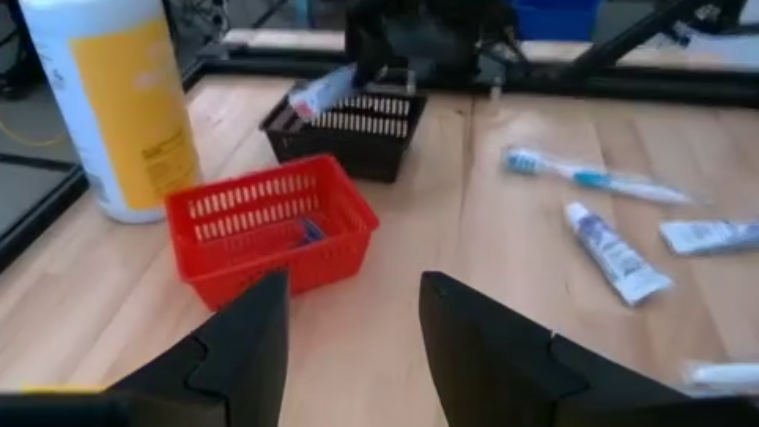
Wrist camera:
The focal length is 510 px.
Please estimate the fingertips' distance from the toothpaste tube @ [638, 281].
Answer: The toothpaste tube @ [638, 281] is 36.2 centimetres away.
